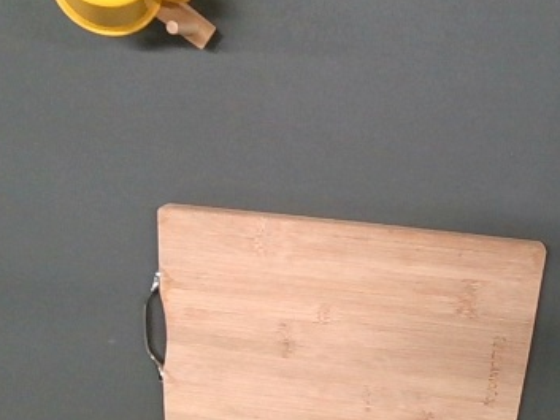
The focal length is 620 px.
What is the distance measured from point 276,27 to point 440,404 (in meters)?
0.352

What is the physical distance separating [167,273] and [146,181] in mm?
83

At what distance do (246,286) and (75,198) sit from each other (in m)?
0.173

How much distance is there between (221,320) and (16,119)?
0.249 m

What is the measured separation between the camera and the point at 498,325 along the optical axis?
1.642ft

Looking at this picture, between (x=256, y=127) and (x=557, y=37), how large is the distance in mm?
249

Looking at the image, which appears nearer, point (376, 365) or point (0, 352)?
point (376, 365)

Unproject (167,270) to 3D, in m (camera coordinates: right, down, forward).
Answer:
(-0.099, 0.054, 0.565)

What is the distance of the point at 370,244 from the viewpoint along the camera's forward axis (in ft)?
1.681

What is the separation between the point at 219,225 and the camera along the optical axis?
21.35 inches

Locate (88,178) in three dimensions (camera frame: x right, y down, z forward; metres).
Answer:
(-0.167, -0.027, 0.572)

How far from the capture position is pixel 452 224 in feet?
1.649

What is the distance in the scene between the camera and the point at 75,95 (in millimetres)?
556

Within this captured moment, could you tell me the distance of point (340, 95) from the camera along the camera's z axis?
1.644ft

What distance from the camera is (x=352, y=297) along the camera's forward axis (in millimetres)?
527

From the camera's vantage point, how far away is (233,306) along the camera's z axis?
55.8cm

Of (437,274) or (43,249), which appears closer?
(437,274)

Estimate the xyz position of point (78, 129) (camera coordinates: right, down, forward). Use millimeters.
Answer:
(-171, -69, 563)

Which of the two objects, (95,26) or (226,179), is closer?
(95,26)

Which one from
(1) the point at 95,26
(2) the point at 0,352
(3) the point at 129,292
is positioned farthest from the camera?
(2) the point at 0,352

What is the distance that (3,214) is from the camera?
60.1 centimetres

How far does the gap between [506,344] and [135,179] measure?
0.353 meters

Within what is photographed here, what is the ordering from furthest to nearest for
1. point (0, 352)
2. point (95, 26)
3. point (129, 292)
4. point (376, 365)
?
point (0, 352) → point (129, 292) → point (376, 365) → point (95, 26)
